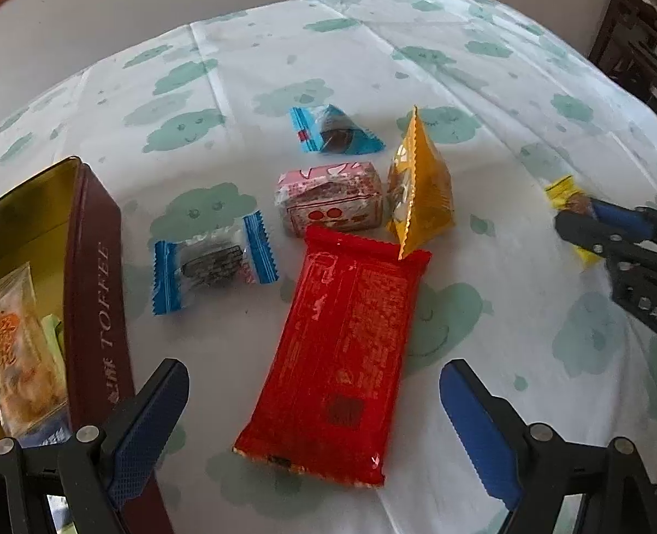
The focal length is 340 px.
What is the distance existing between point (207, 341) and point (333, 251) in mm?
74

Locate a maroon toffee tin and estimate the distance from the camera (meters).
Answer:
[98,292], 0.133 meters

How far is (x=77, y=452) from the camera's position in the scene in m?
0.05

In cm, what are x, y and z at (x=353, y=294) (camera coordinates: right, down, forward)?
(1.1, 1.2, 14.7)

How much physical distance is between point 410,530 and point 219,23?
52.5 centimetres

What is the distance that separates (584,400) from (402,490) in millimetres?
107

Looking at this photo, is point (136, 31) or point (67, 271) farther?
point (136, 31)

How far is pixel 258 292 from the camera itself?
16.2cm

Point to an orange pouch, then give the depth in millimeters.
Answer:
(418, 194), 145 millimeters

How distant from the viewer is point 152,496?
0.11 meters

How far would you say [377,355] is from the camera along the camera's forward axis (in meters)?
0.13

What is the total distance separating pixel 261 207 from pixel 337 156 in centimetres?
5.9

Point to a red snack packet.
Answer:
(344, 357)

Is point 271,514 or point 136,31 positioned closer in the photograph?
point 271,514

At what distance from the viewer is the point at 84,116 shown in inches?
10.05

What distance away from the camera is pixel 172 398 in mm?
91

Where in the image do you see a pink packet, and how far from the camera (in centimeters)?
(330, 196), 15.2 centimeters

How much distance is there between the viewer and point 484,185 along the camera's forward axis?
19.5 centimetres

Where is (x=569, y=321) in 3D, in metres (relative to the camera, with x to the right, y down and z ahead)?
(0.135, 0.030, 0.151)

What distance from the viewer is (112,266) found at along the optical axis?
0.16 meters

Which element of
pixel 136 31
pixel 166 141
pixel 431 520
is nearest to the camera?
pixel 431 520
